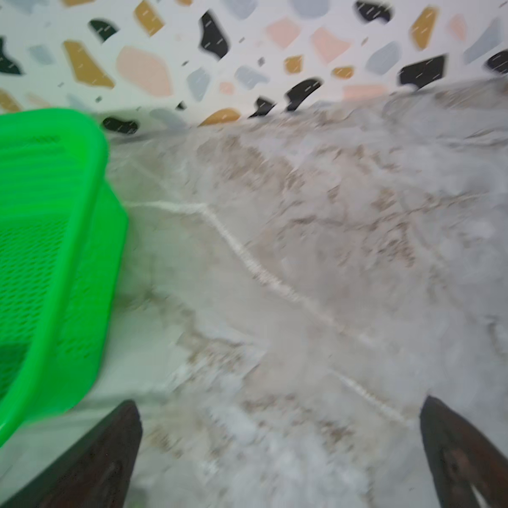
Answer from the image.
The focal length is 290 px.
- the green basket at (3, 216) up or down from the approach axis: Down
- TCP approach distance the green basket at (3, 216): 9.8 inches
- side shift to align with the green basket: Left by 12.8 inches
